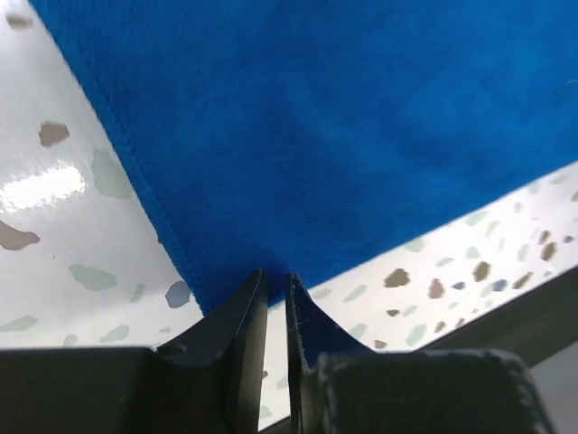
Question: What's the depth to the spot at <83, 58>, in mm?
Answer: The depth is 112 millimeters.

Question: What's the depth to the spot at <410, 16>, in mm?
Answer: The depth is 139 millimeters.

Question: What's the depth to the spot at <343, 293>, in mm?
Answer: The depth is 211 millimeters.

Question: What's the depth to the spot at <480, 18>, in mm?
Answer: The depth is 151 millimeters.

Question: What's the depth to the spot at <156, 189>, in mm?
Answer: The depth is 134 millimeters.

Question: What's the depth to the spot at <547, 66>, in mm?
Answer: The depth is 177 millimeters.

